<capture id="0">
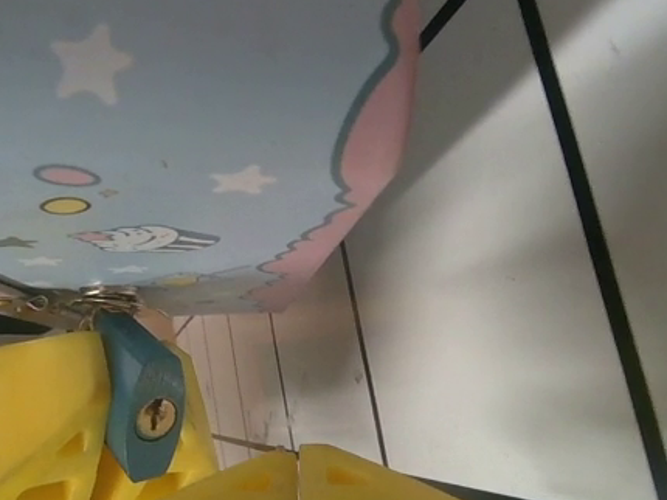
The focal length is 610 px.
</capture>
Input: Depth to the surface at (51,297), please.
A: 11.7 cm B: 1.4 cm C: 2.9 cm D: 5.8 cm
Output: A
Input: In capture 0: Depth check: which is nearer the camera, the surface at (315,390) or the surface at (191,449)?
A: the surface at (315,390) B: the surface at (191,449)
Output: B
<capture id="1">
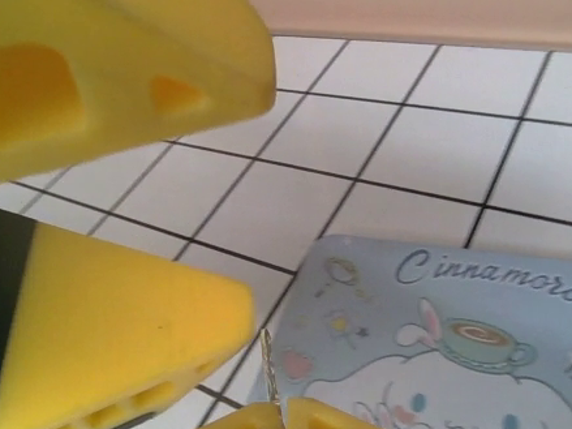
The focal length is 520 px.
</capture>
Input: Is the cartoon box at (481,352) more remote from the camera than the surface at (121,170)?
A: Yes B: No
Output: B
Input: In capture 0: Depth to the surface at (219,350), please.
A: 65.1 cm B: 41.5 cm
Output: B
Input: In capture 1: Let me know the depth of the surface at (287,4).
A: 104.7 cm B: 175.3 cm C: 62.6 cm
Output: C
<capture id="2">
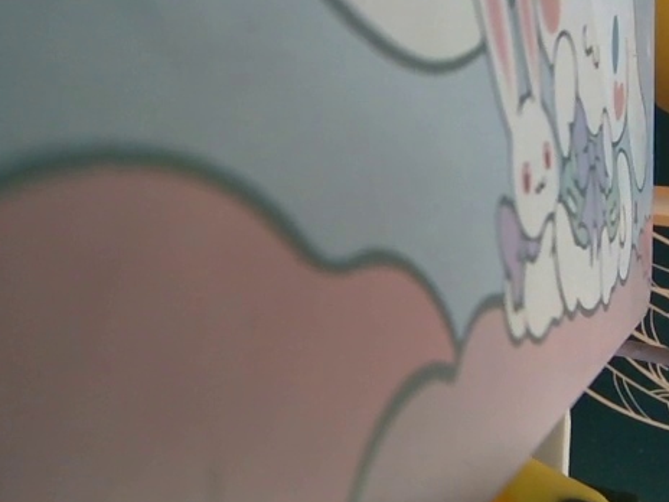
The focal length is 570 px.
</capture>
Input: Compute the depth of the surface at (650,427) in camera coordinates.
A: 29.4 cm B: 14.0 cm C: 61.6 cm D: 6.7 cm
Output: C
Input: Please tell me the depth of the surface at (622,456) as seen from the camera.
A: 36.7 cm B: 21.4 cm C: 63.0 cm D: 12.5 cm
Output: C
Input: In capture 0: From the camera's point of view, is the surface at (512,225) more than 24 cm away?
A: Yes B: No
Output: B
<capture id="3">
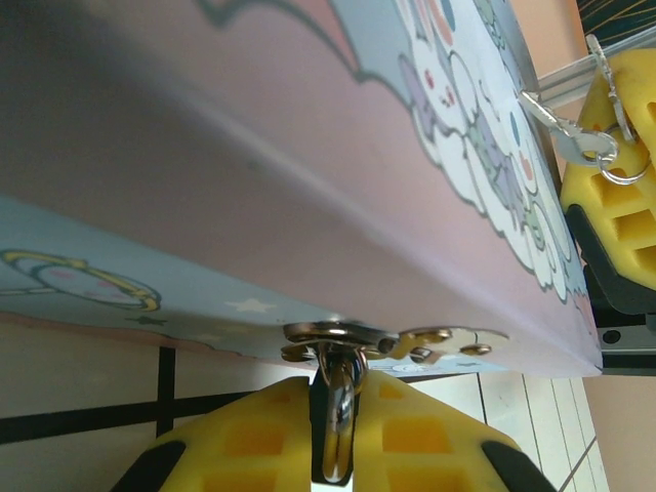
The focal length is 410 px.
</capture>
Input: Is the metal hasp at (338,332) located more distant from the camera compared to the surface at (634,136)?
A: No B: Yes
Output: A
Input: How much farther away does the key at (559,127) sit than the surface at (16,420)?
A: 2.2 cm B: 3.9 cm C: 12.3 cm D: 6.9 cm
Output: B
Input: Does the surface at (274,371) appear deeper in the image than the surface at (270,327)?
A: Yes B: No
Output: A
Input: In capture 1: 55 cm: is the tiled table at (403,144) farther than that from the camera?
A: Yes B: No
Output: B
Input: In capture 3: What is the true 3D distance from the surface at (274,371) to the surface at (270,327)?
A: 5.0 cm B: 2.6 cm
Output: A
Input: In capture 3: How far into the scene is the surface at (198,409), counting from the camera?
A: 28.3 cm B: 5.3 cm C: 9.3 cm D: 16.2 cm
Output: C
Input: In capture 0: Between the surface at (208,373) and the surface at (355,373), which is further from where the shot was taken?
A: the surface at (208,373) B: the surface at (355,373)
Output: A
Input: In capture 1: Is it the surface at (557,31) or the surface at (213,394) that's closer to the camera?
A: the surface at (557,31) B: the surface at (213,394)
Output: B
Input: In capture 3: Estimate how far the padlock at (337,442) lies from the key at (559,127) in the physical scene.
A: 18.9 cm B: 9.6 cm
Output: B
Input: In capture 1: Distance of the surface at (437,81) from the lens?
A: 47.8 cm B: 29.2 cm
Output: A
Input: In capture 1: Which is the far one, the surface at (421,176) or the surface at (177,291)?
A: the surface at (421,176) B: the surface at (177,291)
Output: A
